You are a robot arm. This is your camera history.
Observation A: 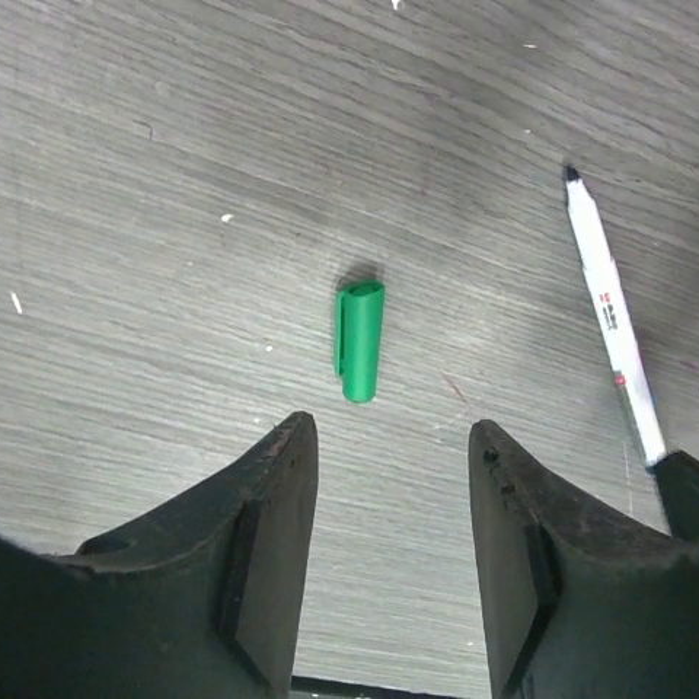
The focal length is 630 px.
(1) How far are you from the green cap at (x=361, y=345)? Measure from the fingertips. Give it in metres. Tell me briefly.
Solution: That's about 0.052 meters.
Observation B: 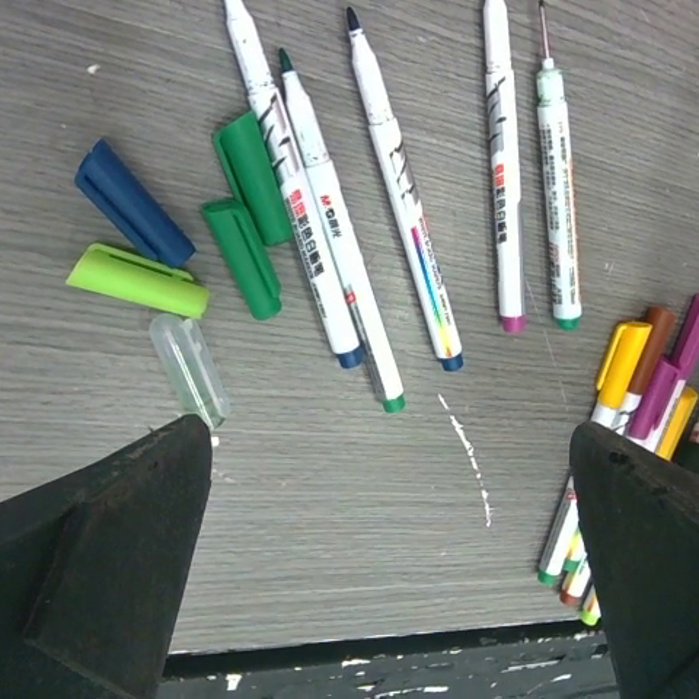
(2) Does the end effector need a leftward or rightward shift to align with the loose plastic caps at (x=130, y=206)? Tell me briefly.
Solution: Left, no doubt.
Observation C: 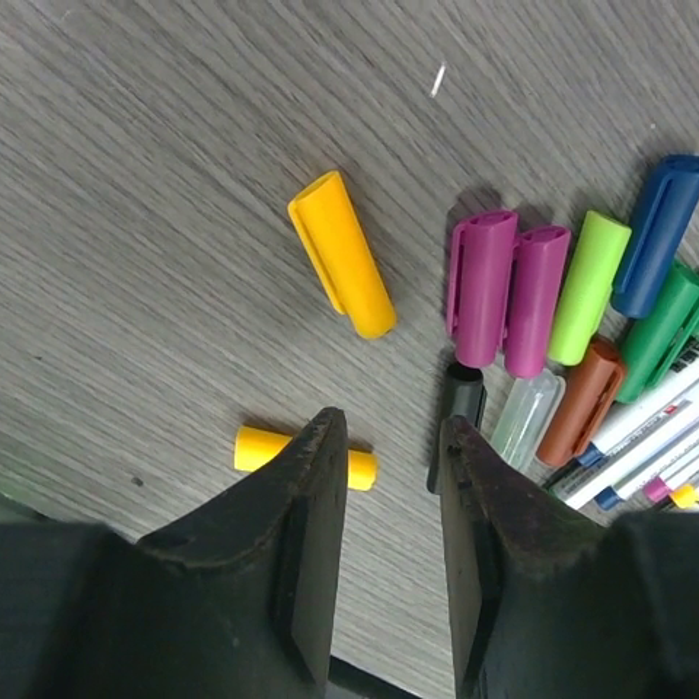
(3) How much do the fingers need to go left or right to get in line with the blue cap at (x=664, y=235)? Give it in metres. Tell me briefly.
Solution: Probably 0.067 meters to the right.
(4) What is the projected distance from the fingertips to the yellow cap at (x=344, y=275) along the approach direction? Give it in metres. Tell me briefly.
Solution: 0.028 meters.
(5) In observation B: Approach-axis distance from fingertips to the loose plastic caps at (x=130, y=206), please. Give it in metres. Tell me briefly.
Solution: 0.071 meters along the approach axis.
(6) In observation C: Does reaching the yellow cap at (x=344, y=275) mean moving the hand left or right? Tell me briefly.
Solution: I'm going with left.
